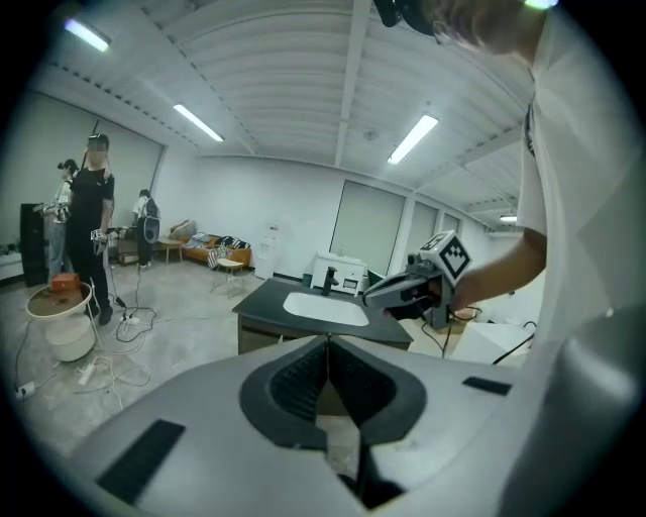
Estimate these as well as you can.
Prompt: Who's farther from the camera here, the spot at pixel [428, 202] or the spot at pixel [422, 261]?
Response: the spot at pixel [428, 202]

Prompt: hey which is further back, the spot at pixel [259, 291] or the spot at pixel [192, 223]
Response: the spot at pixel [192, 223]

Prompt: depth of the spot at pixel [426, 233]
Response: about 11.4 feet

